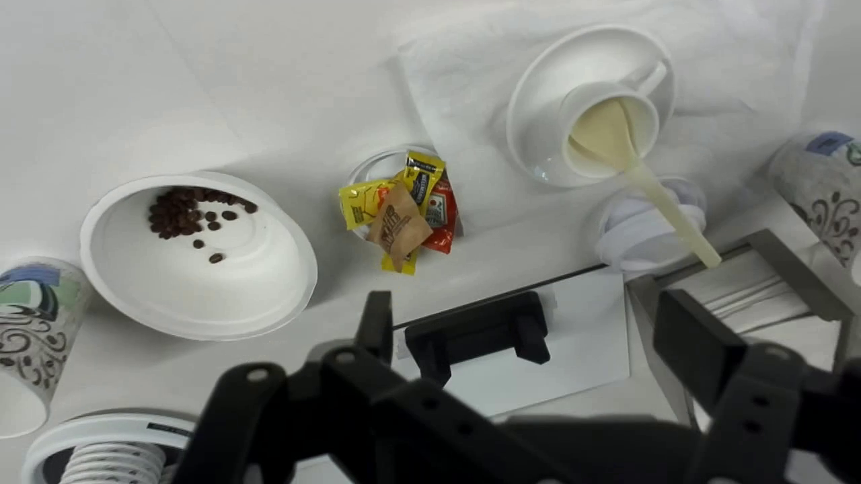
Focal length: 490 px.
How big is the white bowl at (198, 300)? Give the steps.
Physical span ≈ 15.2 cm
Edge pixels: (81, 256), (314, 256)
Apparent span = 314 − 81 = 233 px
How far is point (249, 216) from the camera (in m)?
0.388
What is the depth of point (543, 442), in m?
0.090
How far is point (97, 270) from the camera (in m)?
0.340
